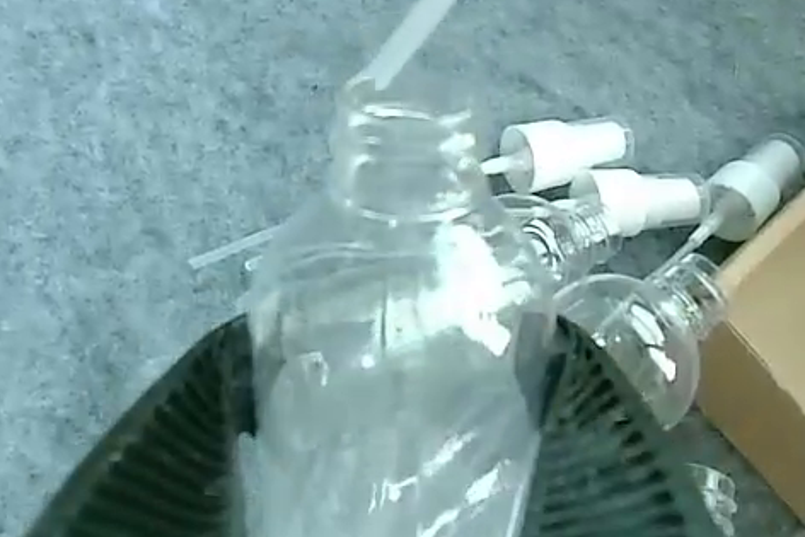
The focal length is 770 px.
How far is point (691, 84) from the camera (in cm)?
29.0
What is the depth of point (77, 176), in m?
0.231
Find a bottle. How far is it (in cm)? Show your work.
Pixel: (399, 304)
Opposite edges: (253, 336), (553, 336)
Size in pixels = 553 - 253 = 300 px
Real size ≈ 4.4 cm
Distance from the camera = focal length * real size / size in pixels = 770 * 4.4 / 300 = 11.3 cm
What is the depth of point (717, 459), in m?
0.222
